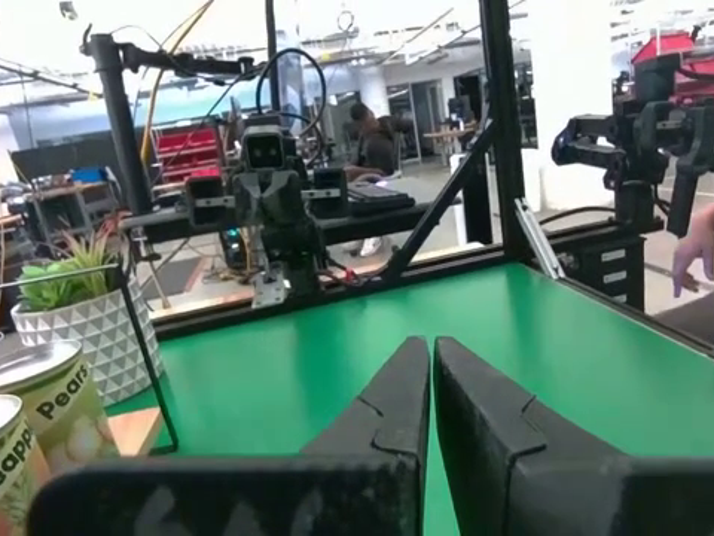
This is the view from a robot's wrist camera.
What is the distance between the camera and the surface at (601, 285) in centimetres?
86.0 centimetres.
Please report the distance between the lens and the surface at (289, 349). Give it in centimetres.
64.3 centimetres.
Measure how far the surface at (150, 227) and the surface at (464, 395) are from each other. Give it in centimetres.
120.4 centimetres.
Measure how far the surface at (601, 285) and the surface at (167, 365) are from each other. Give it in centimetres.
74.0 centimetres.
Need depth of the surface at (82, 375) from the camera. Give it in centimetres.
33.1 centimetres.
